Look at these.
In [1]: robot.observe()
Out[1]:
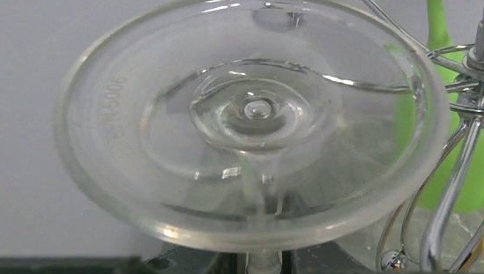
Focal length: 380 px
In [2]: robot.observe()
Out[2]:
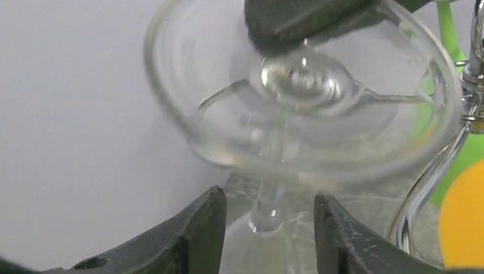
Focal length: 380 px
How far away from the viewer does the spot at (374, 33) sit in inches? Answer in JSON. {"estimate_in": 3.8}
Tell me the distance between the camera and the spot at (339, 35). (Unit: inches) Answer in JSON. {"estimate_in": 3.7}
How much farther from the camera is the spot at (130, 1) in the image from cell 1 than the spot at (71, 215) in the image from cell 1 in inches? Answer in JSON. {"estimate_in": 3.8}
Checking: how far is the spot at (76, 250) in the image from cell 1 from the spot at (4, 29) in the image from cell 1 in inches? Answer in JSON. {"estimate_in": 8.1}
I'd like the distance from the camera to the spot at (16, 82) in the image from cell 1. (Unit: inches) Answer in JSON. {"estimate_in": 13.0}
